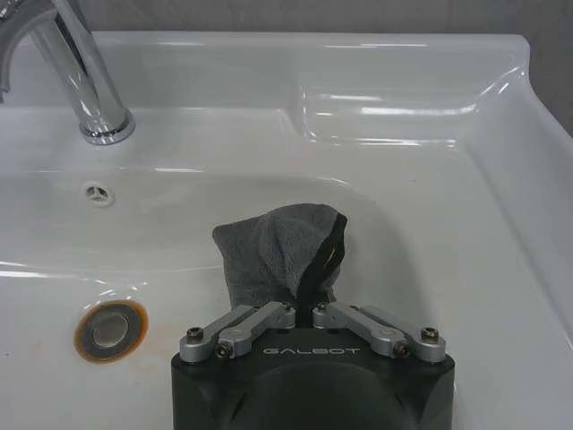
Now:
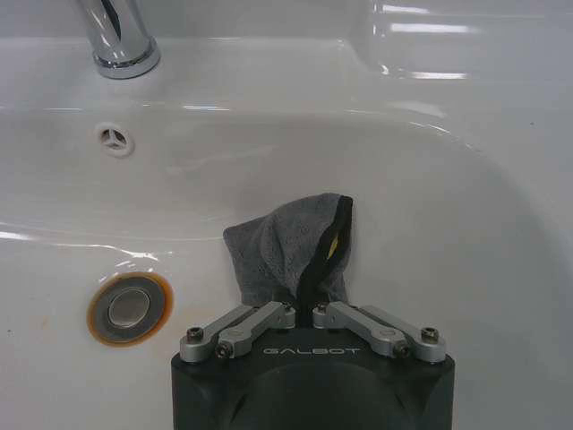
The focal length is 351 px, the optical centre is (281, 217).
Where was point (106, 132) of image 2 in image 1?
[92, 188]
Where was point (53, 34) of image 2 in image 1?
[45, 105]
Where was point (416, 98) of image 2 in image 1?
[334, 159]
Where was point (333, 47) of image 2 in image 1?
[274, 116]
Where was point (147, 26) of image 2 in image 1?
[124, 99]
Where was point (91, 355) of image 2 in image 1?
[78, 372]
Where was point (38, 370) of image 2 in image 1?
[31, 387]
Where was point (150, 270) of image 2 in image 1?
[128, 297]
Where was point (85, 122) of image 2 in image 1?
[74, 180]
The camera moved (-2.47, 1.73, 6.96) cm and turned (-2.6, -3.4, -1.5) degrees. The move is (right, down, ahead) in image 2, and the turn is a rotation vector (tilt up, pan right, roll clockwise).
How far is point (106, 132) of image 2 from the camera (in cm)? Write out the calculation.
In image 1: (92, 188)
Lens distortion: small
Without the rotation = (92, 188) rotated by (2.6, 3.4, 1.5) degrees = (118, 168)
Shift in y = 168 - 132 = 36 px
Pixels from centre = 168 - 217 = -49 px
Depth = (focal length * move down - pixels from centre * move ahead) / shift = (351 * 1.73 - (-49) * 6.96) / 36 = (607.23 - (-341.04)) / 36 = 948.27 / 36 = 26.3 cm
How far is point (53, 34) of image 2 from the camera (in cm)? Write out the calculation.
In image 1: (45, 105)
Lens distortion: small
Without the rotation = (45, 105) rotated by (2.6, 3.4, 1.5) degrees = (74, 86)
Shift in y = 86 - 34 = 52 px
Pixels from centre = 86 - 217 = -131 px
Depth = (focal length * move down - pixels from centre * move ahead) / shift = (351 * 1.73 - (-131) * 6.96) / 52 = (607.23 - (-911.76)) / 52 = 1518.99 / 52 = 29.2 cm
